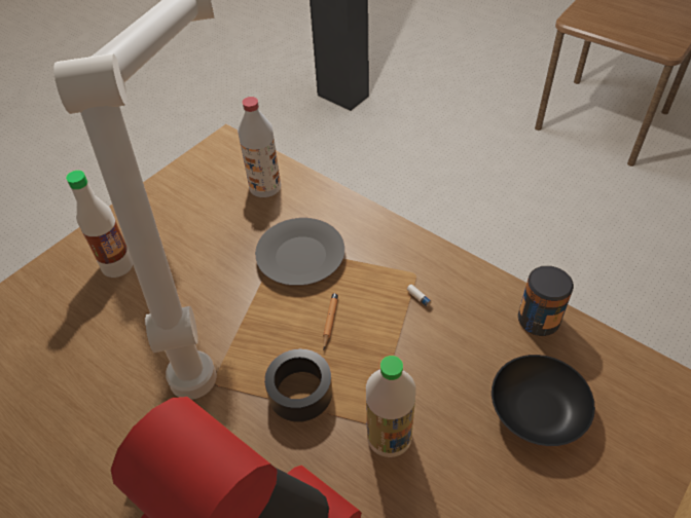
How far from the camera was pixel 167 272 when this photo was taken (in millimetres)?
911

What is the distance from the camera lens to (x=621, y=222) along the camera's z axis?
2252mm

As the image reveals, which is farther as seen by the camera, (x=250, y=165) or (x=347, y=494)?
(x=250, y=165)

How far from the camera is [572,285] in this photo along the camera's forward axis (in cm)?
106.0

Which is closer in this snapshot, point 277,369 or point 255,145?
point 277,369

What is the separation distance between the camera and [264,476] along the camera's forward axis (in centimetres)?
50.7

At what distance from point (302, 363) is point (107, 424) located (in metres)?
0.324

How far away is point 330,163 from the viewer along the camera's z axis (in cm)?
250.4

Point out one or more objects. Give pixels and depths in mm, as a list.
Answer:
- marker [329,319]: 1150 mm
- bottle [390,408]: 882 mm
- bowl [543,400]: 1044 mm
- plate [299,251]: 1267 mm

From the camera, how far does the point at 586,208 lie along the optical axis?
230.3cm

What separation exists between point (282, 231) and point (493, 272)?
1.362ft

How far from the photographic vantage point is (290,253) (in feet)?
4.150

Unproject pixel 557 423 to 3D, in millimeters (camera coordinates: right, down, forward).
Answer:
(332, 258, 1016)

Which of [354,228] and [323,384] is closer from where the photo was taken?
[323,384]

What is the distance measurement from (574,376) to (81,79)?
826mm

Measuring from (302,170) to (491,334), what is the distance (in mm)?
559

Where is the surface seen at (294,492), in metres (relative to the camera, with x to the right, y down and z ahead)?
(-0.051, 0.234, 0.655)

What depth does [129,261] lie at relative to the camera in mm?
1250
